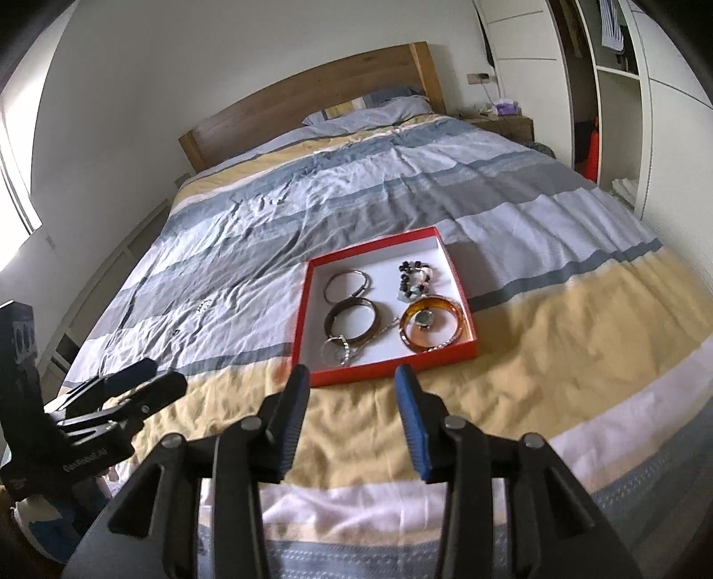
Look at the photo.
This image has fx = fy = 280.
Which is the more distant of the surface at (309,210) and the surface at (135,368)?
Answer: The surface at (309,210).
What's the distance from my viewpoint to the surface at (565,216) in cm? A rough figure will do.
Answer: 35 centimeters, roughly.
Does the surface at (559,442) appear closer to the camera than the surface at (204,96) in this picture?
Answer: Yes.
Report the depth value at the surface at (501,122). Answer in cm. A rough figure will do.
Answer: It's 123 centimeters away.
distance the surface at (415,389) and the surface at (309,210)
Answer in cm. A rough figure will do.
Answer: About 66 centimeters.
Distance of the surface at (415,389) from the lens in cm? A rough figure will do.
Answer: Roughly 10 centimeters.
